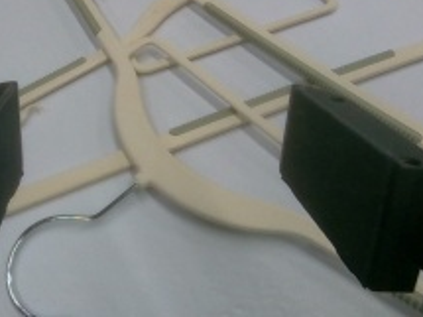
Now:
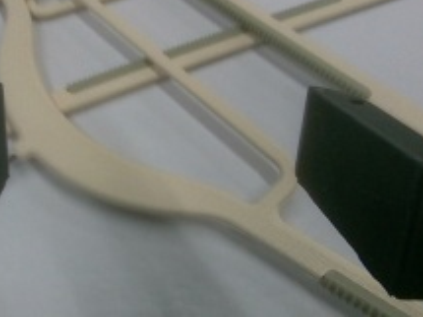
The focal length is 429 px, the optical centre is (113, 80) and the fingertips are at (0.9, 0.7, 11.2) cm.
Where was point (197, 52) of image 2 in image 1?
[272, 101]
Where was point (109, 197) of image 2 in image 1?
[209, 217]
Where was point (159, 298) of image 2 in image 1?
[253, 296]
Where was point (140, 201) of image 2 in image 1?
[236, 222]
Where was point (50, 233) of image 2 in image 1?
[167, 245]
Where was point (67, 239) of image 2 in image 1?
[181, 250]
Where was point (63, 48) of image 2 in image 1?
[163, 98]
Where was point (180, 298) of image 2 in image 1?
[270, 296]
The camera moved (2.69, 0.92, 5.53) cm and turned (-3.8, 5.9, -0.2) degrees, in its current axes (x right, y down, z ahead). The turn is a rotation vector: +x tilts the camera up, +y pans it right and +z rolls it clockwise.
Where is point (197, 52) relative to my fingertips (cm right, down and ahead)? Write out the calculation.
Match in image 1: (272, 101)
Lens distortion: small
Corrected for the turn = (272, 101) rotated by (3.8, -5.9, 0.2) degrees = (223, 73)
Parallax in x = 223 − 197 = 26 px
Pixels from centre = 223 − 113 = 110 px
Depth = (focal length × move right − pixels from centre × move ahead) ÷ parallax = (429 × 2.69 − 110 × 5.53) ÷ 26 = (1154.01 − 608.3) ÷ 26 = 545.71 ÷ 26 = 21.0 cm
Right of the camera = (x − centre x) × depth ÷ focal length = (197 − 113) × 21.0 ÷ 429 = 4.1 cm
Down from the camera = (y − centre y) × depth ÷ focal length = (52 − 80) × 21.0 ÷ 429 = -1.4 cm
Offset = (right, down, depth) − fingertips = (4.1, -1.4, 21.0) − (0.9, 0.7, 11.2) = (3.2, -2.1, 9.8) cm
Would closing now pinch that exact spot? no
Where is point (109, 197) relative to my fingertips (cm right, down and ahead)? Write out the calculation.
Match in image 1: (209, 217)
Lens distortion: small
Corrected for the turn = (209, 217) rotated by (3.8, -5.9, 0.2) degrees = (162, 184)
Parallax in x = 162 − 109 = 53 px
Pixels from centre = 162 − 113 = 49 px
Depth = (focal length × move right − pixels from centre × move ahead) ÷ parallax = (429 × 2.69 − 49 × 5.53) ÷ 53 = (1154.01 − 270.97) ÷ 53 = 883.04 ÷ 53 = 16.7 cm
Right of the camera = (x − centre x) × depth ÷ focal length = (109 − 113) × 16.7 ÷ 429 = -0.2 cm
Down from the camera = (y − centre y) × depth ÷ focal length = (197 − 80) × 16.7 ÷ 429 = 4.6 cm
Offset = (right, down, depth) − fingertips = (-0.2, 4.6, 16.7) − (0.9, 0.7, 11.2) = (-1.1, 3.9, 5.5) cm
Would closing now pinch that exact spot? no
